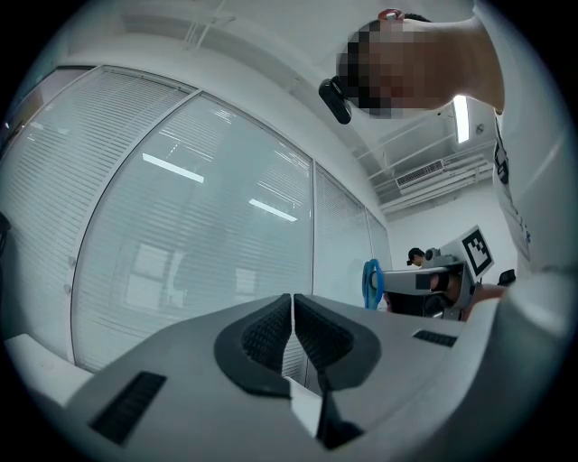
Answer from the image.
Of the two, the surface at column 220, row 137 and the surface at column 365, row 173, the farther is the surface at column 365, row 173.
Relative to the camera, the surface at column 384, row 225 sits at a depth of 215.8 cm.
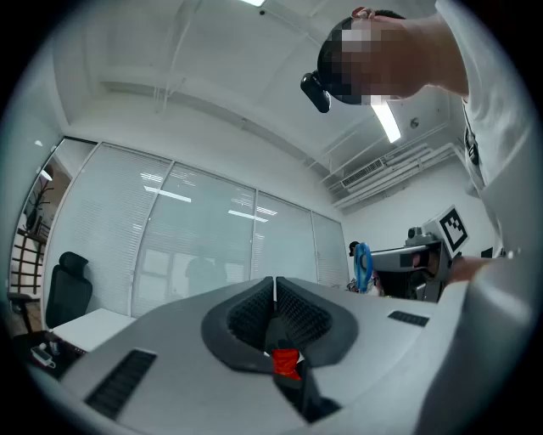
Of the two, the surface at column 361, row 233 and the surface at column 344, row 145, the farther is the surface at column 361, row 233.
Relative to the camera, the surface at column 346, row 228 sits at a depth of 257.5 cm.
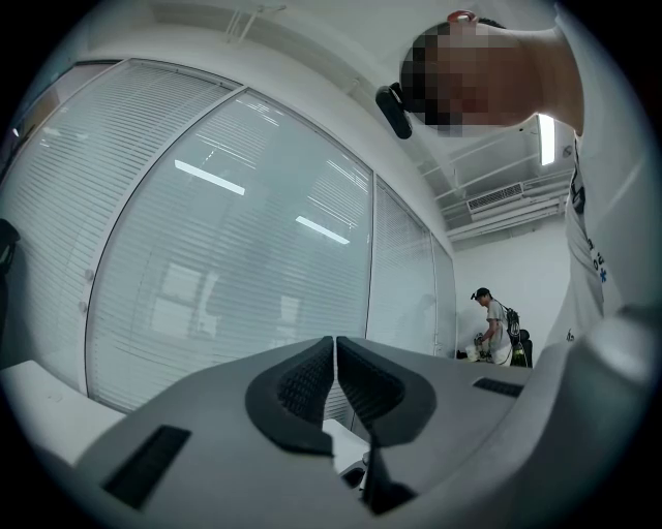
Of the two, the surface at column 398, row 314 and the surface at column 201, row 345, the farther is the surface at column 398, row 314.
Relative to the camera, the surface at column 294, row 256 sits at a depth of 57.8 cm.
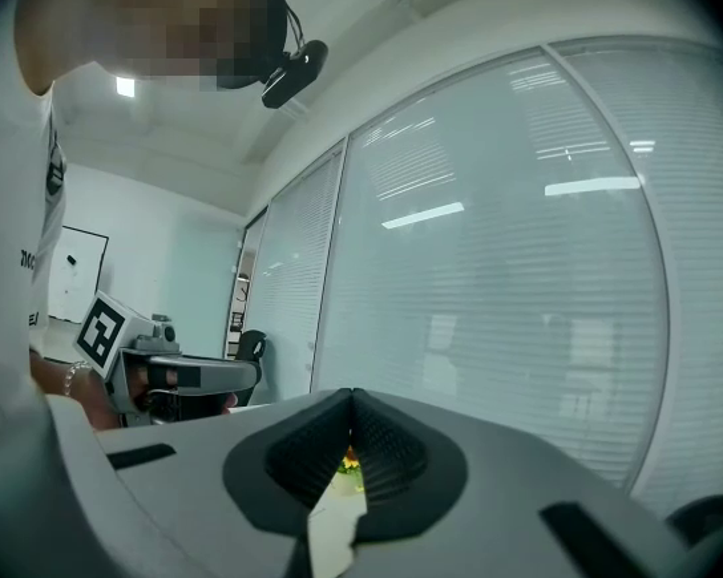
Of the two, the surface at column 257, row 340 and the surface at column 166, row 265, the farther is the surface at column 166, row 265.
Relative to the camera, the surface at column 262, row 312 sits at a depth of 128.6 cm.
